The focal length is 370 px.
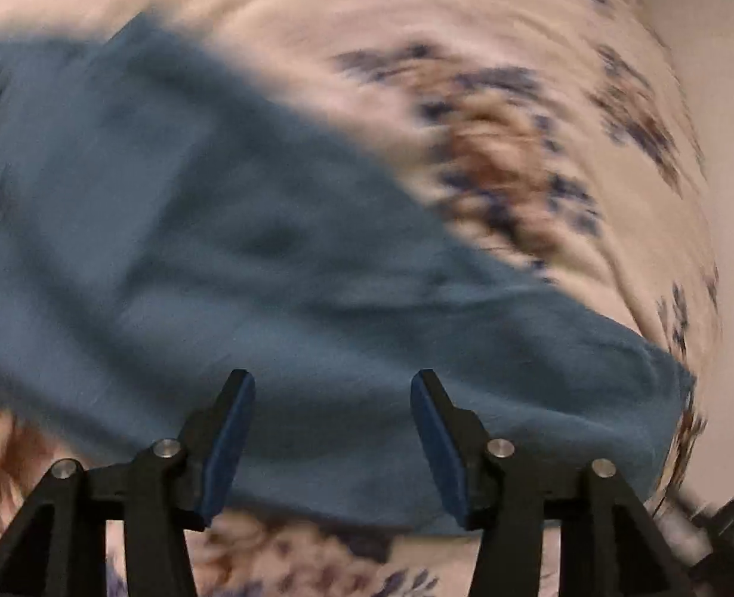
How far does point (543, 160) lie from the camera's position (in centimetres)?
24.9

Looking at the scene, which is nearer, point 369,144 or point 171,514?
point 171,514

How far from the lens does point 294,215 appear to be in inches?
6.99

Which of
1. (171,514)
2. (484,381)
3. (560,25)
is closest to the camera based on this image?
(171,514)

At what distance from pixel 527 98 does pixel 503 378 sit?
22.2 centimetres

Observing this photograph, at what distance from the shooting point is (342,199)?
0.619ft

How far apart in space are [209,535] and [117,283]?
0.473ft

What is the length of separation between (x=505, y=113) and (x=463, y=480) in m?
0.260

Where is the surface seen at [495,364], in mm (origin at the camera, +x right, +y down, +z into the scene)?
(75, 38, 201)

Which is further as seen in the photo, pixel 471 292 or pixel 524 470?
pixel 471 292

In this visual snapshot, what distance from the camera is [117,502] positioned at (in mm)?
58

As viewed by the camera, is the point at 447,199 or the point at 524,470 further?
the point at 447,199

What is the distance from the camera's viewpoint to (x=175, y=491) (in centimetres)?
6.2

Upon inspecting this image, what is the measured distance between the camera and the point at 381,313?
0.186 m

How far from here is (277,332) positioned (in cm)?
16.8

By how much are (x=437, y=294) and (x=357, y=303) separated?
0.046 meters

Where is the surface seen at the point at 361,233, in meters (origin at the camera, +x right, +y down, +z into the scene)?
(-0.003, -0.034, 0.189)

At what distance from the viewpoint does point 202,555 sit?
0.506 feet

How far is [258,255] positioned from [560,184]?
23.4 cm

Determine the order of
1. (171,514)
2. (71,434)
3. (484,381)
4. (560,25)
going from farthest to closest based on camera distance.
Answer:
(560,25) → (484,381) → (71,434) → (171,514)

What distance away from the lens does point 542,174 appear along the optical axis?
0.246 meters

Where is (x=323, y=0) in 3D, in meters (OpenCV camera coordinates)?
(-0.027, -0.226, 0.209)

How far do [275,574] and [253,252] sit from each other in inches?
7.31
